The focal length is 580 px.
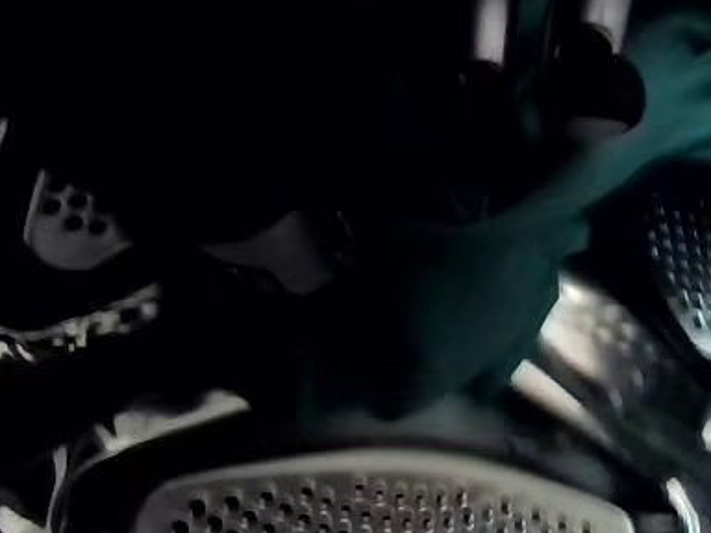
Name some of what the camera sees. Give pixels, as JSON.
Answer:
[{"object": "green cloth", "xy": [480, 265]}]

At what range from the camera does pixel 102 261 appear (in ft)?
0.360

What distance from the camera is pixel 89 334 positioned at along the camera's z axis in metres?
0.109

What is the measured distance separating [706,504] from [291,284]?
112 mm

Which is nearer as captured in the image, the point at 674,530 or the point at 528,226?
the point at 528,226

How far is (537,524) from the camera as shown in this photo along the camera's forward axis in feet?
0.433

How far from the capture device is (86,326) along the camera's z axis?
11.0cm

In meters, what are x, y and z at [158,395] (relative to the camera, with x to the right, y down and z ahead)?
(-0.029, 0.019, 0.091)

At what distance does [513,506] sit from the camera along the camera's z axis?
0.133 meters

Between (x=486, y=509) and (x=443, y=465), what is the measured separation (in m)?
0.014

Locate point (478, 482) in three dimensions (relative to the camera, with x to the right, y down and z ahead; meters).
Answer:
(0.028, 0.049, 0.134)

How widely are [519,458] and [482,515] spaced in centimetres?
1.5

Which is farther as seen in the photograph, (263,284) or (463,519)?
(463,519)

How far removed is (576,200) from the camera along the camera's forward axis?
8.4 centimetres

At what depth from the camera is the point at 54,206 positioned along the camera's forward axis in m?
0.111

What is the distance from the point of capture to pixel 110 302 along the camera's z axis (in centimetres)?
10.8
